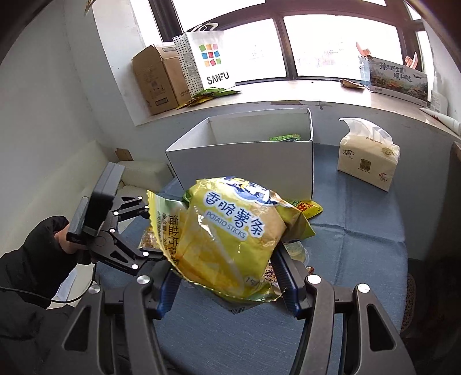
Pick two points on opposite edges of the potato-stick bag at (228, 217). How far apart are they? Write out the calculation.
Real span ≈ 6.6 cm
Endpoints: (197, 284), (247, 180)
Span in pixels = √((247 − 197)² + (284 − 180)²) = 115 px
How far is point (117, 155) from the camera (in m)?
1.212
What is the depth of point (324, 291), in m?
0.063
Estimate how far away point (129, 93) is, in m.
0.745
